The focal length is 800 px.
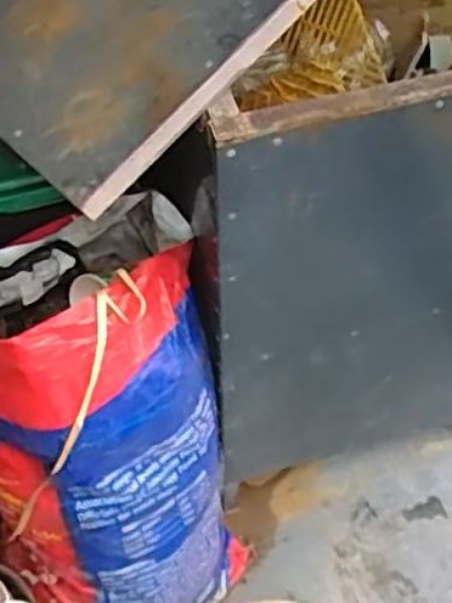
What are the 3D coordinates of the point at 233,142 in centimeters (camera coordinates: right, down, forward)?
(0.8, -15.9, 78.2)

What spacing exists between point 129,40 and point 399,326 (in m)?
0.59

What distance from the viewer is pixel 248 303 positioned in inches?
40.55

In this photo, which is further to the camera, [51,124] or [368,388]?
[368,388]

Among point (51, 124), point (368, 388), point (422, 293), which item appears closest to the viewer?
point (51, 124)

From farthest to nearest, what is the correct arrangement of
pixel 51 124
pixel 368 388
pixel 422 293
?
pixel 368 388
pixel 422 293
pixel 51 124

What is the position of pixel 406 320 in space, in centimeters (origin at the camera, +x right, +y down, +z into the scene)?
(26.9, 2.5, 119.6)

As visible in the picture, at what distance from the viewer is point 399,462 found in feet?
5.67

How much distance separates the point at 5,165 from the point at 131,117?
0.43 metres

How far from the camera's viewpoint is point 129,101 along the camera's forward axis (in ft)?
2.69

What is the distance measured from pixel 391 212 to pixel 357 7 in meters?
0.41

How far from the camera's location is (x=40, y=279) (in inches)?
44.53

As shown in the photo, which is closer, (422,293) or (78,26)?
(78,26)

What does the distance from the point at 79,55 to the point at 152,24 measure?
9.4 centimetres

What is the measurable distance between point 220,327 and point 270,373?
0.18 metres

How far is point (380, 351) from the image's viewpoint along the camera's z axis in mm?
1252

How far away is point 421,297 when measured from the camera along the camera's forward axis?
1156 millimetres

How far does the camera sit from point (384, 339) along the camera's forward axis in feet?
4.01

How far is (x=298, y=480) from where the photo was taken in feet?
5.53

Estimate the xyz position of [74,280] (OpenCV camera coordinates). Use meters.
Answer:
(-0.207, -0.031, 1.085)

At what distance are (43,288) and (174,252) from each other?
22.4 cm

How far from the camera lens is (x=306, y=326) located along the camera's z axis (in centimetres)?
112.7
